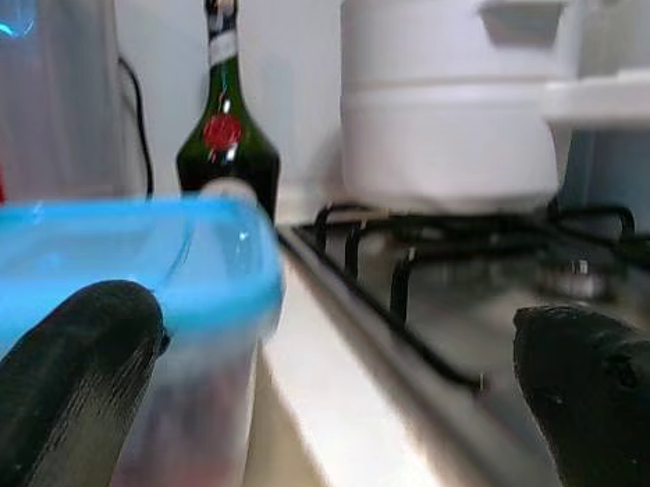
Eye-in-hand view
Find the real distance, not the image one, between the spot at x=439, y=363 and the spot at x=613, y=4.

44.6 cm

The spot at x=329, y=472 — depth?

18.4 cm

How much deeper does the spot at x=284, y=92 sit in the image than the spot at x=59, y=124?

21.1 cm

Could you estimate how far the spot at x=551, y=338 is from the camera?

9.0 cm

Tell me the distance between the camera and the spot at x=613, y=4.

52.9 cm

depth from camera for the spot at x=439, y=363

23.8 cm

